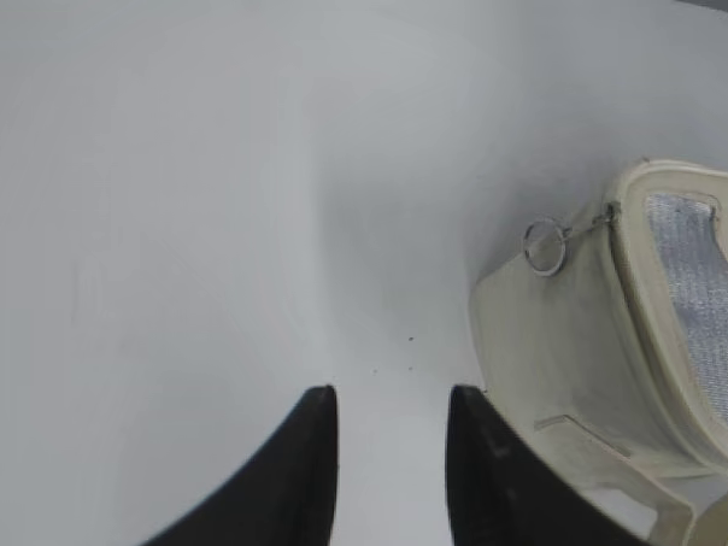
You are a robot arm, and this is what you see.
Compared with the fingertips, the bag at (562, 351) sits off to the side by 8.1 centimeters right.
Projected onto the approach axis, the distance from the fingertips to the bag at (562, 351) comes to 14.4 centimeters.
